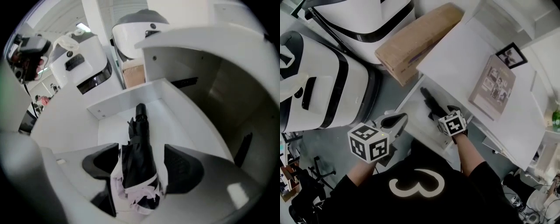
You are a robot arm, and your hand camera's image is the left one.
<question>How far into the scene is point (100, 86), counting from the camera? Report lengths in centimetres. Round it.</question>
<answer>51 cm</answer>
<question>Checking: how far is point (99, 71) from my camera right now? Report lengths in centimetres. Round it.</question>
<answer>46 cm</answer>
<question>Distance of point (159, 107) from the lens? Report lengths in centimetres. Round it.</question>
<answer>25 cm</answer>
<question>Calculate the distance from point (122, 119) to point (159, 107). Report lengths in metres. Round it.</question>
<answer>0.15 m</answer>
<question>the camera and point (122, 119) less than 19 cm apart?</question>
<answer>No</answer>
